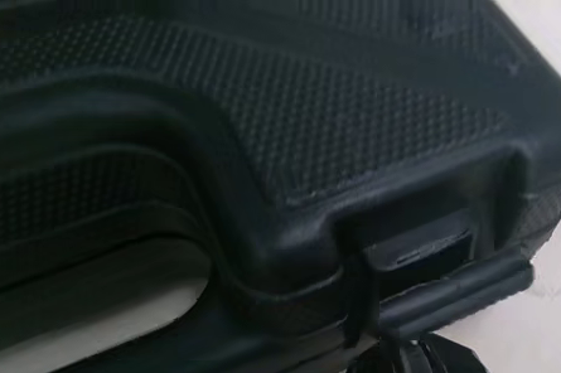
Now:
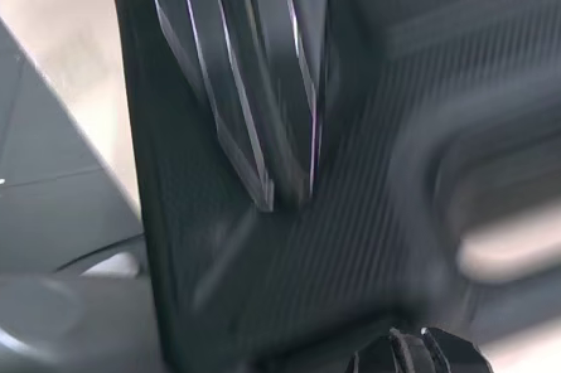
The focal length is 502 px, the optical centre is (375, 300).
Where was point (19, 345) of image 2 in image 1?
out of view
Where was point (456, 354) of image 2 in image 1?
on the gripper
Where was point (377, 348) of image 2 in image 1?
on the gripper
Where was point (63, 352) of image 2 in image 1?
out of view
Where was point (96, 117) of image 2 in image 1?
out of view
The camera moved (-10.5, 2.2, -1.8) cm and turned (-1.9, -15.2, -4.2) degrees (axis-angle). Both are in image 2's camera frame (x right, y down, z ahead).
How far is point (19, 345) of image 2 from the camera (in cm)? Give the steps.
Match in image 1: out of view, so can't triangulate
Depth by eye ≈ 31.7 cm
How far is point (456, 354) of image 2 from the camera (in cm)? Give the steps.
Match in image 1: it moves with the camera, so can't triangulate
Depth by eye ≈ 7.8 cm
